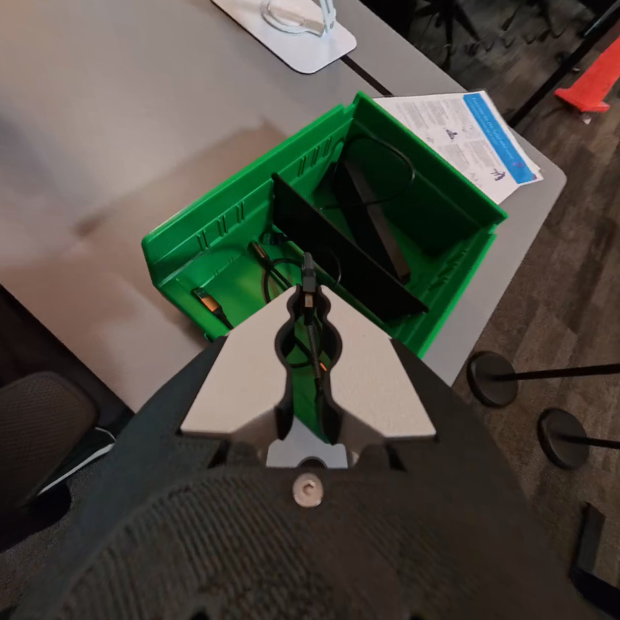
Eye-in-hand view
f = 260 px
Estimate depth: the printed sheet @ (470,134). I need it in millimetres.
470 millimetres.

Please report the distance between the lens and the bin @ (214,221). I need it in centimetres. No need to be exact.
23 centimetres.

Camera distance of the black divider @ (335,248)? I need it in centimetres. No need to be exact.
27 centimetres.

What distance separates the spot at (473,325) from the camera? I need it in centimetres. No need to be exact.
35 centimetres.

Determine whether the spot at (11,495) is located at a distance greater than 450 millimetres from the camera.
No.

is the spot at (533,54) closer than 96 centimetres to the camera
No.

